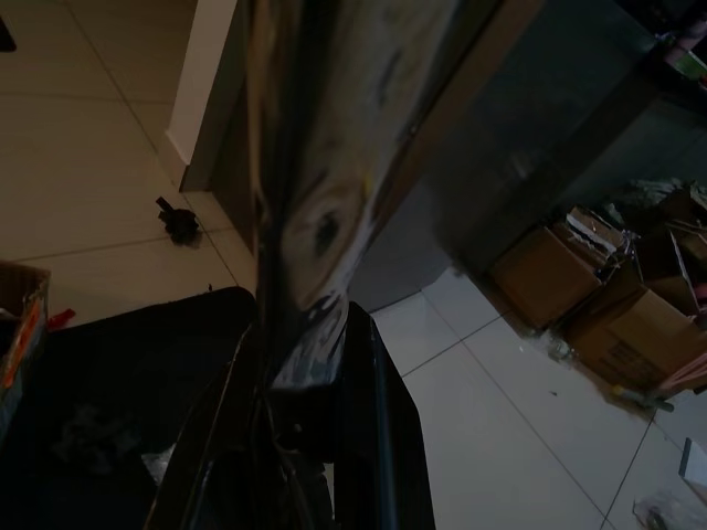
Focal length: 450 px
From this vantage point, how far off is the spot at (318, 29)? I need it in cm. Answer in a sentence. The spot at (318, 29) sits about 5 cm away.
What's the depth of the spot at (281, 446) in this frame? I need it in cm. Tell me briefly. About 7 cm from the camera.
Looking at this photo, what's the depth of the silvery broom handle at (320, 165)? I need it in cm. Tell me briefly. About 6 cm from the camera.
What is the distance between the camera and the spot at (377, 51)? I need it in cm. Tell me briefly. Somewhere near 5 cm.
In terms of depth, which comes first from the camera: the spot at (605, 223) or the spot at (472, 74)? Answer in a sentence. The spot at (472, 74) is closer to the camera.
